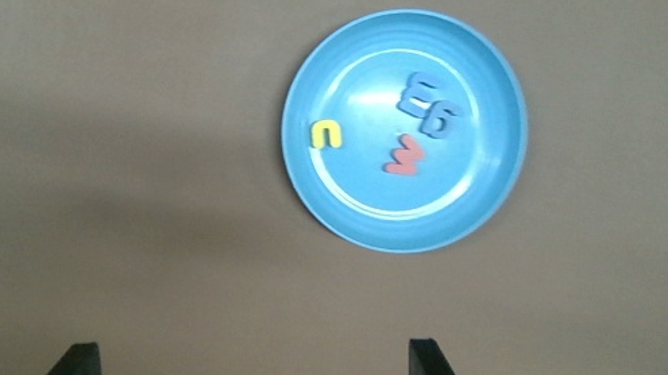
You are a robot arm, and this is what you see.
Query: How far should the end effector advance along its axis to be level with the blue plate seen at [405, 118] in millimetres?
Result: Approximately 280 mm
Query: Up or down in my own frame, to aim at the blue plate?
Result: Up
Query: How big is the sideways gap from the hand to the blue plate, and which way in millimetres?
Result: Right by 109 mm
